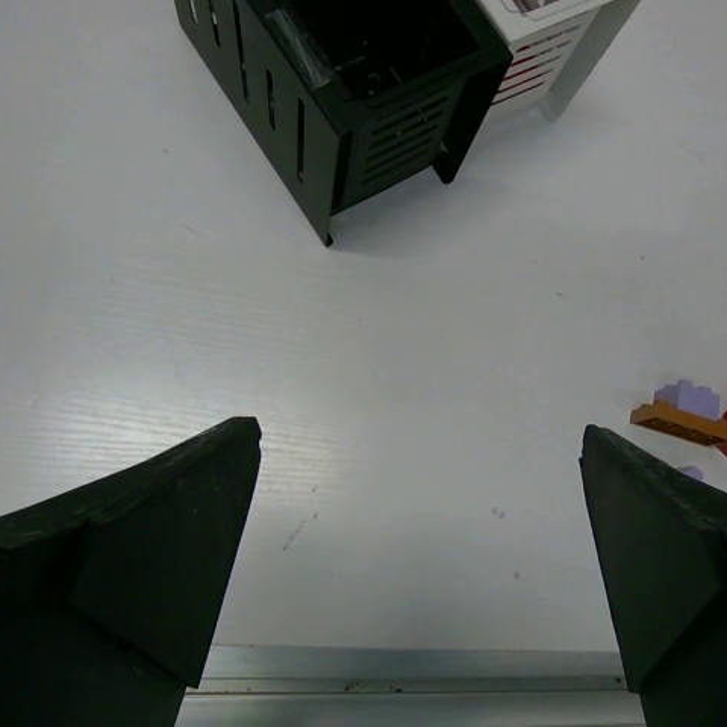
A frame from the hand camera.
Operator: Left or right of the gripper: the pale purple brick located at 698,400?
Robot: right
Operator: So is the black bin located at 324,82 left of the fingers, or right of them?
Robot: left
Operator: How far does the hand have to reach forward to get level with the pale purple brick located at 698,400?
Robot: approximately 15.8 centimeters
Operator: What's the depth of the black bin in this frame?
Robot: approximately 27.5 centimeters
